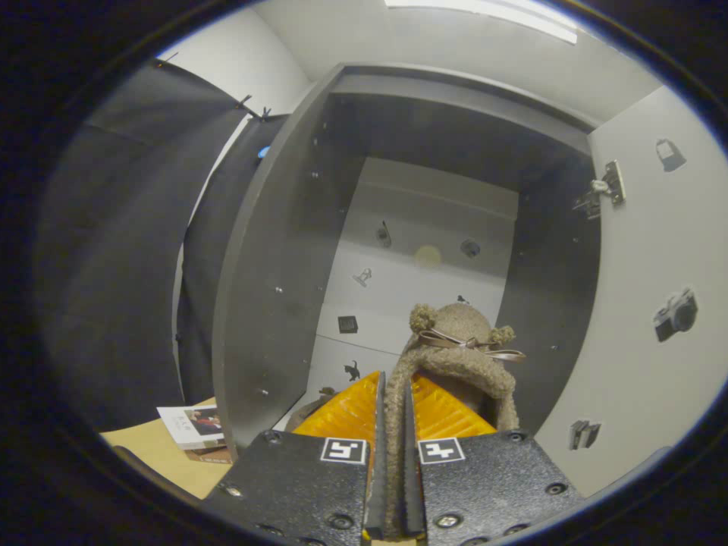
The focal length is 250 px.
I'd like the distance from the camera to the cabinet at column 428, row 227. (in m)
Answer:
0.479 metres
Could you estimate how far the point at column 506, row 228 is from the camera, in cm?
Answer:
45.3 centimetres
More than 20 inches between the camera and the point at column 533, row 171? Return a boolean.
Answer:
False
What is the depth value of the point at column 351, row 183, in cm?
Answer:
46.1 centimetres
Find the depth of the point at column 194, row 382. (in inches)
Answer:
31.0 inches
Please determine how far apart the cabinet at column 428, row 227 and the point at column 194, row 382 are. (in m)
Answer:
1.126 metres
